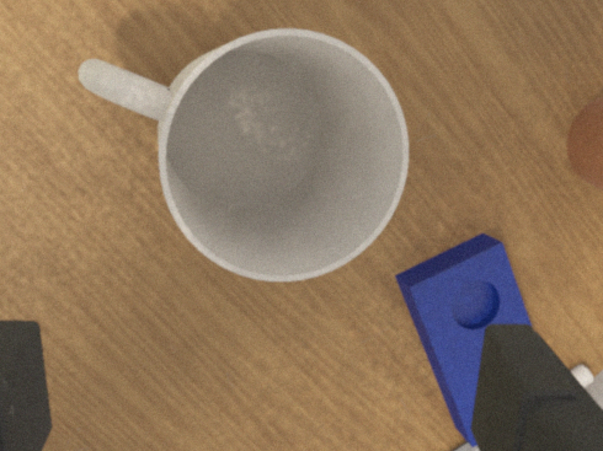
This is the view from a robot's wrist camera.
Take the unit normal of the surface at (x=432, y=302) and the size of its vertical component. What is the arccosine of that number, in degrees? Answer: about 0 degrees
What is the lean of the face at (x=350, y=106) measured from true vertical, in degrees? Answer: about 1 degree
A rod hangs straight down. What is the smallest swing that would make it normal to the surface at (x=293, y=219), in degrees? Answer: about 89 degrees
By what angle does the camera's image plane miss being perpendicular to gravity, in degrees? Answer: about 18 degrees
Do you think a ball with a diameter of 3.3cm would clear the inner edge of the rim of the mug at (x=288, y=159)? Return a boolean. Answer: true
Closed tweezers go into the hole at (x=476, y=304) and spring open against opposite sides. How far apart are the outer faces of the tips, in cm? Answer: about 2.4cm
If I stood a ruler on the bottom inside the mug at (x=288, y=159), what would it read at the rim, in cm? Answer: about 9.4cm
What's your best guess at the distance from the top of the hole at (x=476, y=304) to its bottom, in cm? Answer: about 0.6cm
